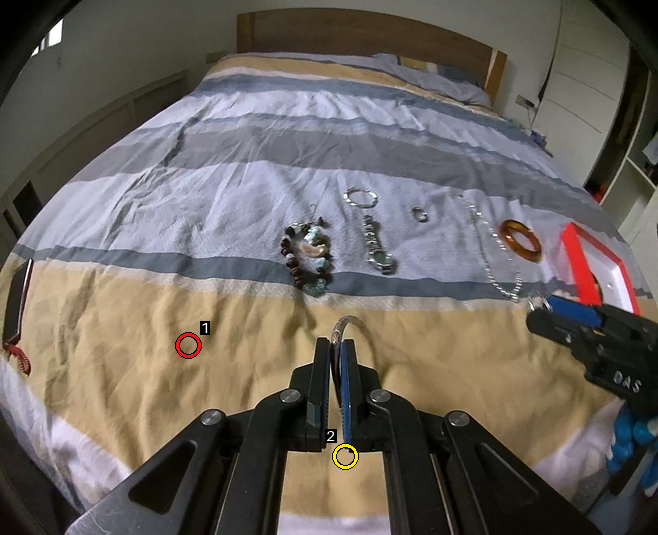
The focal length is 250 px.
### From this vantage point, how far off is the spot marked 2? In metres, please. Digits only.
0.135

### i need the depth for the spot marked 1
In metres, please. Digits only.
0.169

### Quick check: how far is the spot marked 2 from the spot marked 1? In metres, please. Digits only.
0.139

